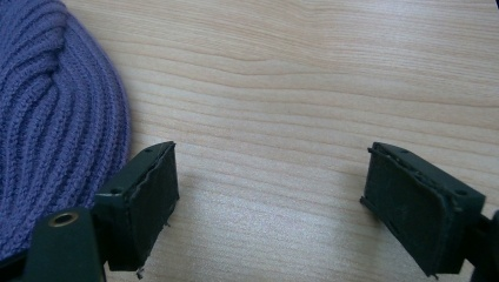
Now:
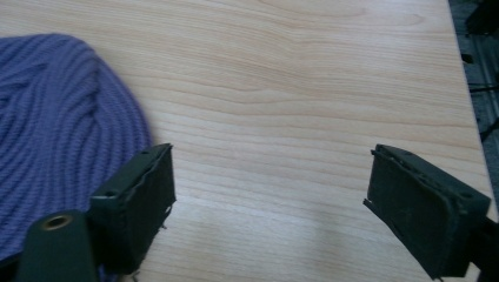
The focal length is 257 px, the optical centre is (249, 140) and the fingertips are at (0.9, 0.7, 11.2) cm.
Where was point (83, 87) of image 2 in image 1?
[41, 41]
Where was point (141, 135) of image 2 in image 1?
[114, 104]
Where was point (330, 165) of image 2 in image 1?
[349, 149]
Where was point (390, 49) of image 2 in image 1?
[420, 20]
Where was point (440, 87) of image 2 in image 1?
[483, 63]
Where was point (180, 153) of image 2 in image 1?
[165, 130]
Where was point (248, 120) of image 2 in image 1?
[250, 94]
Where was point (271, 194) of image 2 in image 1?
[275, 183]
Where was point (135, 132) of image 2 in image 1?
[106, 100]
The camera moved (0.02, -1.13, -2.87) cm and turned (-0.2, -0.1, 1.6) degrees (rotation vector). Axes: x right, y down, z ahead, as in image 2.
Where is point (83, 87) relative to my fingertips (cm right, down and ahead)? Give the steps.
Same point in image 1: (41, 41)
Lens distortion: small
With the camera's turn undone = (41, 41) rotated by (0.2, 0.1, -1.6) degrees = (39, 46)
Disparity in x = 39 - 83 = -44 px
Pixels from centre = 39 - 249 = -210 px
Depth = (focal length * move right - pixels from centre * move ahead) / disparity = (257 * 0.02 - (-210) * (-2.87)) / (-44) = (5.14 - 602.7) / (-44) = -597.56 / (-44) = 13.6 cm
Right of the camera = (x - centre x) * depth / focal length = (83 - 249) * 13.6 / 257 = -8.8 cm
Down from the camera = (y - centre y) * depth / focal length = (87 - 140) * 13.6 / 257 = -2.8 cm
Offset = (right, down, depth) - fingertips = (-8.8, -2.8, 13.6) - (0.9, 0.7, 11.2) = (-9.7, -3.5, 2.4) cm
Is that point where the fingertips would close? no
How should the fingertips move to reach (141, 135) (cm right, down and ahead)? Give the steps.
Same point in image 1: (114, 104)
Lens distortion: small
With the camera's turn undone = (114, 104) rotated by (0.2, 0.1, -1.6) degrees = (114, 107)
Disparity in y = 107 - 135 = -28 px
Pixels from centre = 107 - 140 = -33 px
Depth = (focal length * move down - pixels from centre * move ahead) / disparity = (257 * (-1.13) - (-33) * (-2.87)) / (-28) = (-290.41 - 94.71) / (-28) = -385.12 / (-28) = 13.8 cm
Right of the camera = (x - centre x) * depth / focal length = (141 - 249) * 13.8 / 257 = -5.8 cm
Down from the camera = (y - centre y) * depth / focal length = (135 - 140) * 13.8 / 257 = -0.3 cm
Offset = (right, down, depth) - fingertips = (-5.8, -0.3, 13.8) - (0.9, 0.7, 11.2) = (-6.7, -1.0, 2.6) cm
Is that point where the fingertips would close? no
